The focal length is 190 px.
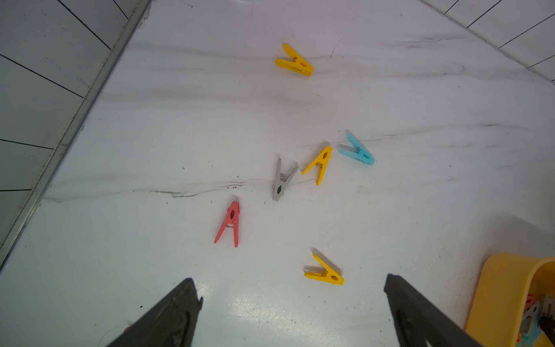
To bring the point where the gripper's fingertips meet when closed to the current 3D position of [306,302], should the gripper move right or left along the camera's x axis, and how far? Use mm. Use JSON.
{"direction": "right", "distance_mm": 32}

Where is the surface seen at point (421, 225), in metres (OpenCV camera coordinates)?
(0.216, 0.076, 0.307)

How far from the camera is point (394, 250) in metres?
0.298

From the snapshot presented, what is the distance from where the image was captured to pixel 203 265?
0.847ft

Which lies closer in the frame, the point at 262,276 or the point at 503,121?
the point at 262,276

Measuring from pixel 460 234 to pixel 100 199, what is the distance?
0.528 m

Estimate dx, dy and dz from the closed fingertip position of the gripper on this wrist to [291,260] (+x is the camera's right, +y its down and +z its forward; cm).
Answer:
(1.0, 6.5, 18.0)

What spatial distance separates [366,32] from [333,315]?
1.349ft

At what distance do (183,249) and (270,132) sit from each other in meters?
0.189

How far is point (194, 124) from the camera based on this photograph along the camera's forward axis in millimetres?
268

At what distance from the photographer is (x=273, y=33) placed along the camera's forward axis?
11.53 inches

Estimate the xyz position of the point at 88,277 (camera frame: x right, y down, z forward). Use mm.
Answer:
(-241, 119, 239)

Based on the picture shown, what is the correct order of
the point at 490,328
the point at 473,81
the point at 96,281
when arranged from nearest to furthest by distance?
the point at 96,281, the point at 490,328, the point at 473,81

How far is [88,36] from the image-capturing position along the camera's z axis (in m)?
0.258

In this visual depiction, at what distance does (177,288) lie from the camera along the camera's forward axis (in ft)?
0.266

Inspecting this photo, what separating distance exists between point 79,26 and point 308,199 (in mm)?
363

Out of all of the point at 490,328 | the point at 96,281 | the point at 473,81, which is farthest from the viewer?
the point at 473,81

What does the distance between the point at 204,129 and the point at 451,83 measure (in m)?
0.412

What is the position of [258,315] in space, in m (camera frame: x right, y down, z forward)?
(-0.035, 0.181, 0.264)

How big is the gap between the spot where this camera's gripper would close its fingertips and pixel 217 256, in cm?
19.6

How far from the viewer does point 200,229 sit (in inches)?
10.25

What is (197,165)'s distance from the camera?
265 mm

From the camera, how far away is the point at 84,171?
0.246 m

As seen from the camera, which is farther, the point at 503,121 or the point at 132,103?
the point at 503,121

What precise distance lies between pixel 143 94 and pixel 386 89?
359 mm

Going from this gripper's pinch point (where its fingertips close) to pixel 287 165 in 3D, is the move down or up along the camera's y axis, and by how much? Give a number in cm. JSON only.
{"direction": "up", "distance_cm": 6.1}

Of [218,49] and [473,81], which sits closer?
[218,49]
